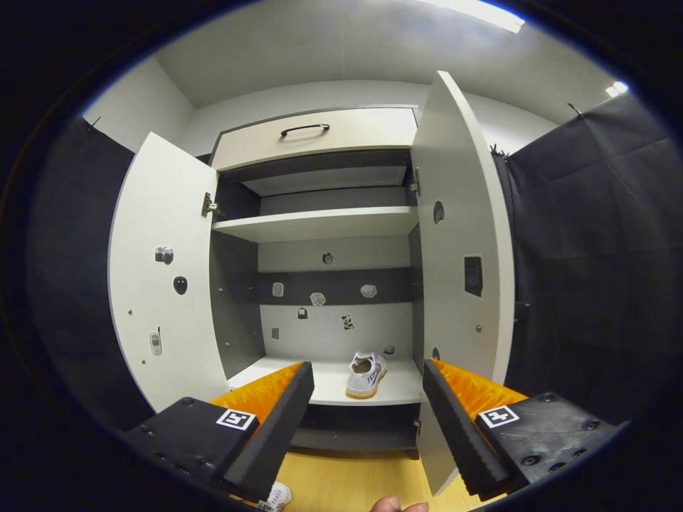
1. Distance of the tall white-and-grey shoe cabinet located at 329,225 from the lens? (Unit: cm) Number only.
53.6
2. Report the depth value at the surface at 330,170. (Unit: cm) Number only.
56.4
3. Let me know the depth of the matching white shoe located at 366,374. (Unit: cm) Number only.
42.8
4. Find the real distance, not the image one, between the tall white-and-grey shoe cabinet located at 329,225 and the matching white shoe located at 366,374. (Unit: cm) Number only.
39.3
